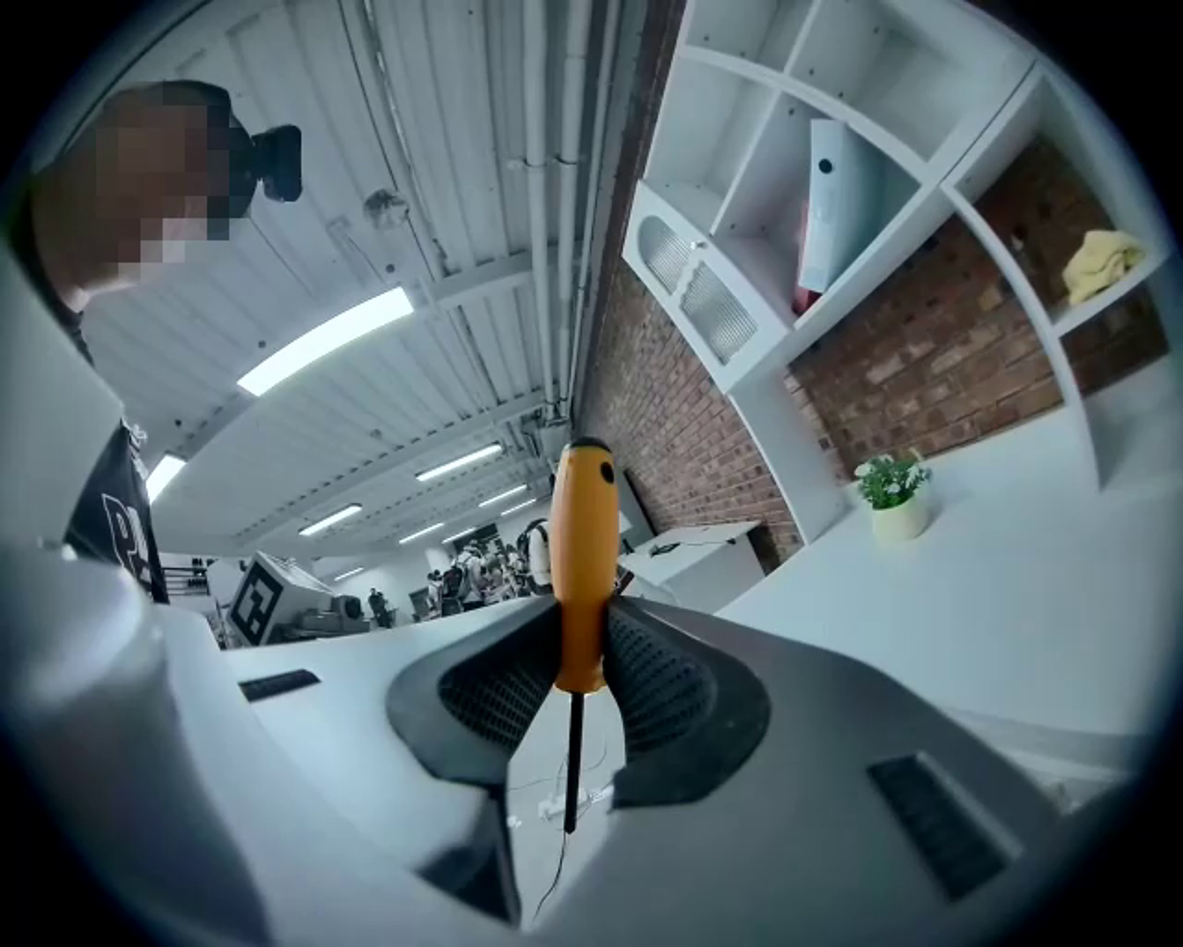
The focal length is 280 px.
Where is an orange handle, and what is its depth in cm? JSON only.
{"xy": [585, 520], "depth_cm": 10.4}
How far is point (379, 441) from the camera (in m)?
2.831
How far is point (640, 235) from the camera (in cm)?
76.3
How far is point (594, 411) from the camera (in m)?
3.128
